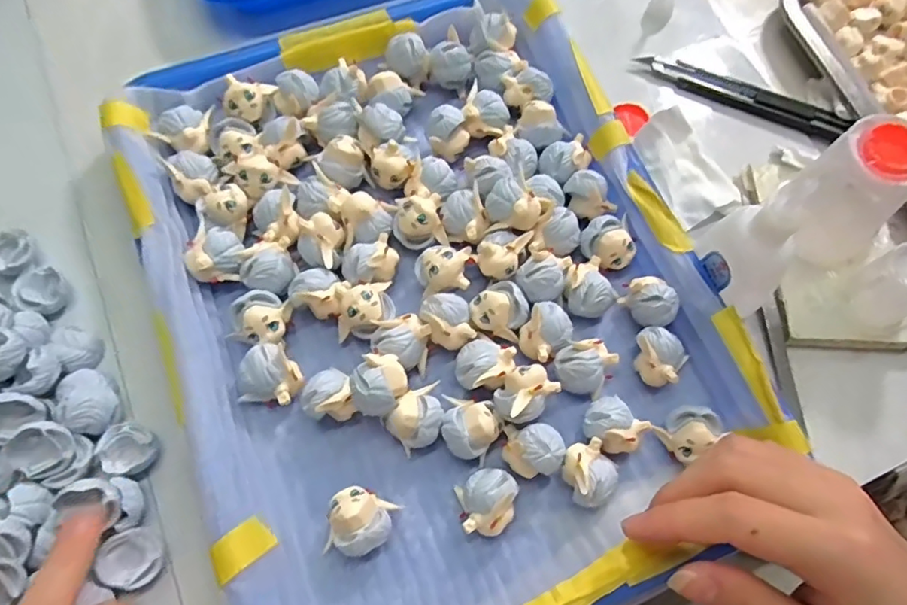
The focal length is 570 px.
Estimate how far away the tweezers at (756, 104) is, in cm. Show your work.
Edge pixels: (634, 58), (844, 132)
True size across the line of sight ≈ 13.7 cm
Size in pixels = √((844 - 634)² + (132 - 58)²) = 223 px
Distance from the camera = focal length × true size / size in pixels = 570 × 13.7 / 223 = 35.0 cm
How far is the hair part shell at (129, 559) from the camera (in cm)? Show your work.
Edge pixels: (93, 563), (166, 563)
True size across the line of sight ≈ 3.1 cm
Size in pixels = 166 - 93 = 73 px
Distance from the camera = focal length × true size / size in pixels = 570 × 3.1 / 73 = 24.2 cm
